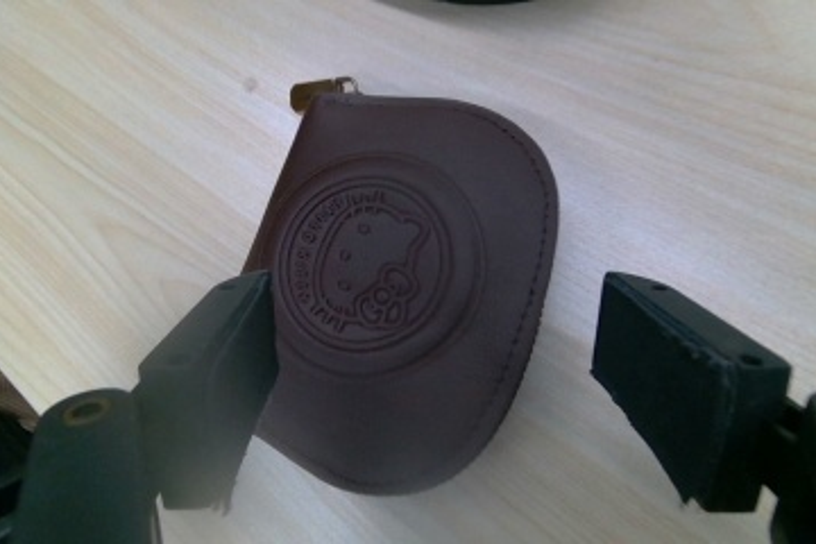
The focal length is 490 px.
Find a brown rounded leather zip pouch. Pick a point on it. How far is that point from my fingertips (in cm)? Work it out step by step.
Where the fingertips would meet: at (430, 300), depth ≈ 11.2 cm
Brown rounded leather zip pouch: at (404, 245), depth ≈ 13.1 cm
Ahead = object depth - fingertip depth = 13.1 - 11.2 = 1.9 cm
Right of the fingertips ≈ -0.5 cm
Down from the fingertips ≈ -1.3 cm
Distance = sqrt(ahead^2 + right^2 + down^2) = sqrt(1.9^2 + (-0.5)^2 + (-1.3)^2) = 2.4 cm
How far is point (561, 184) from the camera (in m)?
0.15
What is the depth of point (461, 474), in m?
0.14
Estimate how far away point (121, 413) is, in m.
0.06
